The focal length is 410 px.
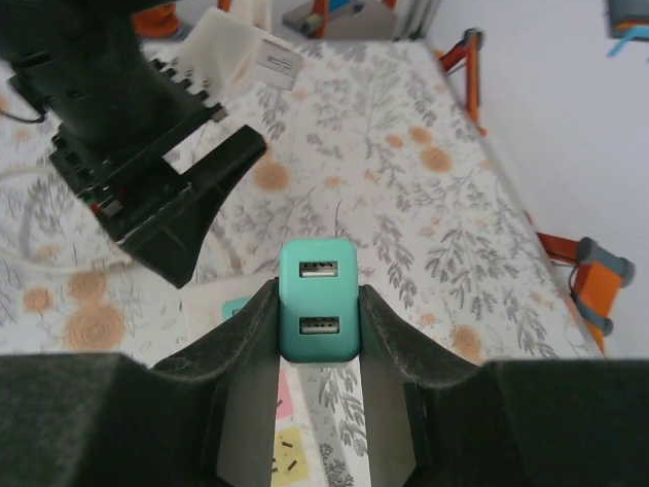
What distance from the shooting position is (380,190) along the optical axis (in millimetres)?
456

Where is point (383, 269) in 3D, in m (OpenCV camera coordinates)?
(0.059, 0.026, 0.406)

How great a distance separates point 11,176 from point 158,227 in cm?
27.7

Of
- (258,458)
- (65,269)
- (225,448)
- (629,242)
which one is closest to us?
(225,448)

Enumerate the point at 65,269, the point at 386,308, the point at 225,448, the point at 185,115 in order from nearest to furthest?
the point at 225,448, the point at 386,308, the point at 185,115, the point at 65,269

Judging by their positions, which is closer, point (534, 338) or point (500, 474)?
point (500, 474)

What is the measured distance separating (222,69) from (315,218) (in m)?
0.210

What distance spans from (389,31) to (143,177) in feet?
1.882

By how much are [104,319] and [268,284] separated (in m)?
0.265

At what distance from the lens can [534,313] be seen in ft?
1.346

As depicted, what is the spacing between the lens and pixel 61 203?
0.384m

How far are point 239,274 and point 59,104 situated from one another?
0.707ft

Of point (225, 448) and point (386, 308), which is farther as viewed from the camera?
point (386, 308)

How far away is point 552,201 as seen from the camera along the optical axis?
0.466m

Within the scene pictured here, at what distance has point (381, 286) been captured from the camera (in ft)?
1.303

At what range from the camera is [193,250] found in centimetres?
27.0

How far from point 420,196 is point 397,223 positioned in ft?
0.169

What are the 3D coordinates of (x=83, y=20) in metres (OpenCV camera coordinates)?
(-0.101, -0.094, 0.167)

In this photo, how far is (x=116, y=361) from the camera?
1.36 inches

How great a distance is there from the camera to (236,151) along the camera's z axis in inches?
9.27

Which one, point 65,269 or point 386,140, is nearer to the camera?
point 65,269

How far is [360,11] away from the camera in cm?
62.5

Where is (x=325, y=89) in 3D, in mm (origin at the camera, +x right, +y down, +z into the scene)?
(1, -201, 523)
